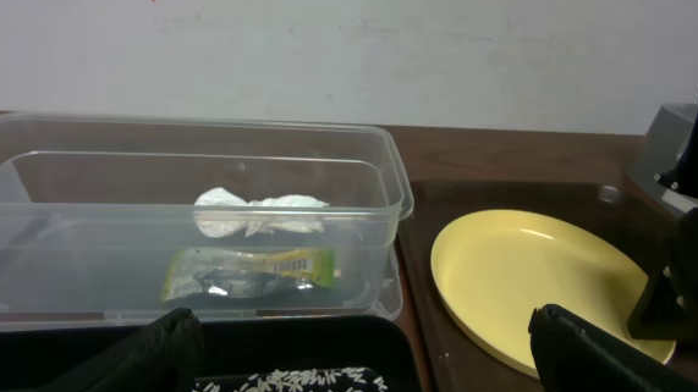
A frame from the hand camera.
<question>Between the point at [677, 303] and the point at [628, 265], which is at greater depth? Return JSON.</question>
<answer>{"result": "point at [628, 265]"}</answer>
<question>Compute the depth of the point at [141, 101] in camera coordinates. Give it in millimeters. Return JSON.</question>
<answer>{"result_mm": 583}</answer>
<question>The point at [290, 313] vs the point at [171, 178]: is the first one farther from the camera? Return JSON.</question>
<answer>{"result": false}</answer>
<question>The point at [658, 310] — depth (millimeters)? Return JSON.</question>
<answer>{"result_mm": 271}</answer>
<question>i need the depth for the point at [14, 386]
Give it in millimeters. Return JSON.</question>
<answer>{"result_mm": 245}</answer>
